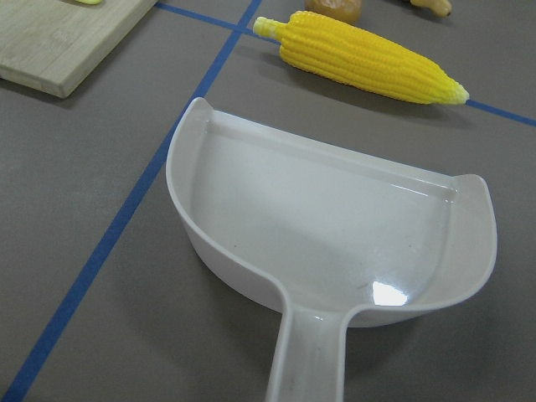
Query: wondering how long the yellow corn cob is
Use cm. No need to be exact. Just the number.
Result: 21
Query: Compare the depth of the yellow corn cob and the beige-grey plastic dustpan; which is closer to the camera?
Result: beige-grey plastic dustpan
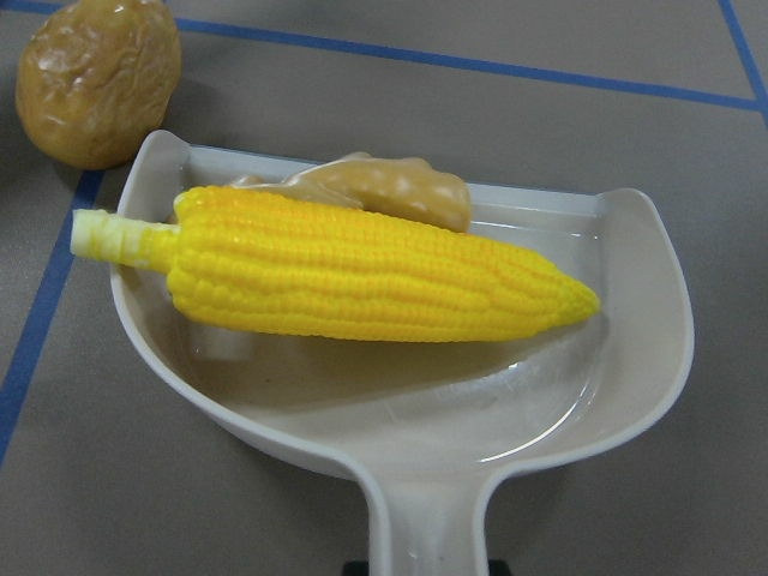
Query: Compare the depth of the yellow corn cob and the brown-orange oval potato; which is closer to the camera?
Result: yellow corn cob
